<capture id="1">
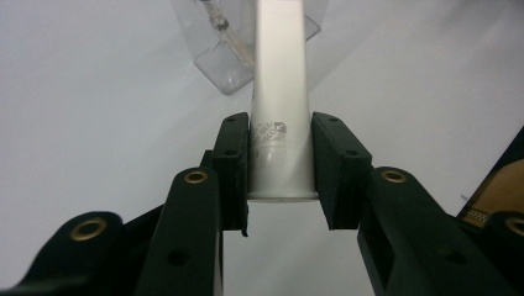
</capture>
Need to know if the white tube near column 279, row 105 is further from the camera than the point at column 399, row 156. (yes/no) no
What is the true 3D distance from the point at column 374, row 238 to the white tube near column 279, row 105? 48 mm
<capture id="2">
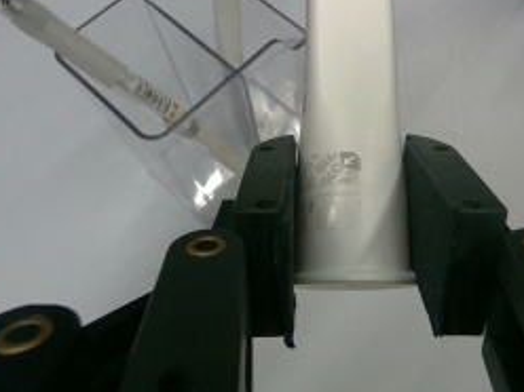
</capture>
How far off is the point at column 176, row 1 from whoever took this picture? 209 mm
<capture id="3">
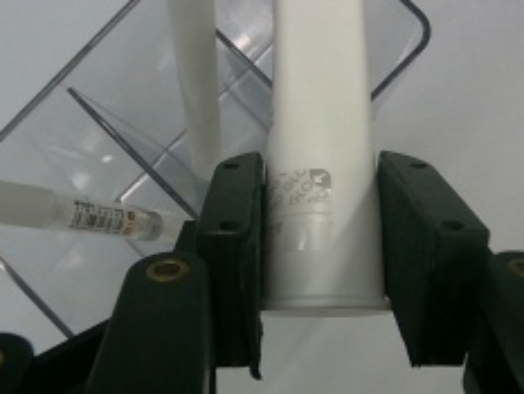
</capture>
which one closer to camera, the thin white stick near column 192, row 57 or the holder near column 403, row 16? the thin white stick
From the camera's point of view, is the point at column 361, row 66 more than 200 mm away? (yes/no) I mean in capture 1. yes
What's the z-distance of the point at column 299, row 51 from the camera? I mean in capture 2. 193 mm
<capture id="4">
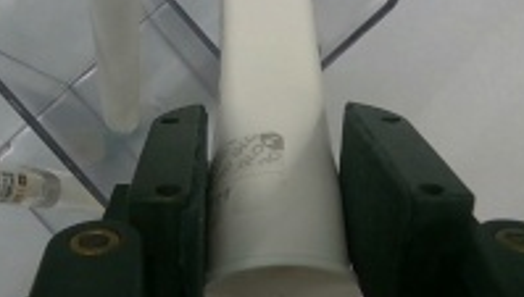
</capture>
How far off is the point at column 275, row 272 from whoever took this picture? 95 mm
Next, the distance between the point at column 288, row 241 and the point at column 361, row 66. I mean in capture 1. 179 mm
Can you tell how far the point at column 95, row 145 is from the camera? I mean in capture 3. 234 mm
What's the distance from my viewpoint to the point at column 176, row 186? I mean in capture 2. 224 mm
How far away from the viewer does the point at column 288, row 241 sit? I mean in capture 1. 201 mm
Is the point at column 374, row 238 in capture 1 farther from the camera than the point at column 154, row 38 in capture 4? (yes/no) no
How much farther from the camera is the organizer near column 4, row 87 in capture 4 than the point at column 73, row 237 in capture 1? 147 mm
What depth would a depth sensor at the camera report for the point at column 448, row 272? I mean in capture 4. 82 mm
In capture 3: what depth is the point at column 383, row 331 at 217 mm
